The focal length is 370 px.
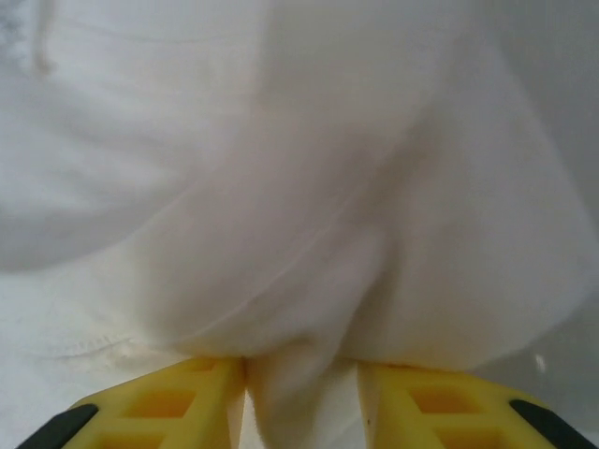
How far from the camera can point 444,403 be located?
7.0 cm

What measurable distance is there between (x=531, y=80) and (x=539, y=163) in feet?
0.05

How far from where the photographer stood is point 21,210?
0.377 ft

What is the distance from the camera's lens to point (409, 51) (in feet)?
0.24

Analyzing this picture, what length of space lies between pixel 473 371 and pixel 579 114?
0.195ft

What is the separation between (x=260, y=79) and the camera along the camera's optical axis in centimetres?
8.6

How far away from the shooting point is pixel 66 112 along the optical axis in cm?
10.7

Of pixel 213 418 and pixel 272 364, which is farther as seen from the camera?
pixel 272 364

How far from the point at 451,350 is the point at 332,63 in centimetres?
7.0

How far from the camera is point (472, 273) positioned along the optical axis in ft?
0.27

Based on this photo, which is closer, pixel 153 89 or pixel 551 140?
pixel 551 140

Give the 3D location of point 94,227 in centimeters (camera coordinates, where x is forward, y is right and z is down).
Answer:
(11.1, -6.1, 0.1)

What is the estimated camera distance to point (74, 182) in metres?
0.11

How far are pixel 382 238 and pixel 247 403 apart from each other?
0.06 metres

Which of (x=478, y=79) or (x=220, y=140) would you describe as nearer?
(x=478, y=79)

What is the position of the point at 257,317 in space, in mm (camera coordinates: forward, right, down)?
(88, -9, 22)

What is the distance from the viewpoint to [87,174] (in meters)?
0.11

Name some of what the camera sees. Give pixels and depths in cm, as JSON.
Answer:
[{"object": "t-shirt", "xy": [309, 281], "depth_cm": 8.6}]
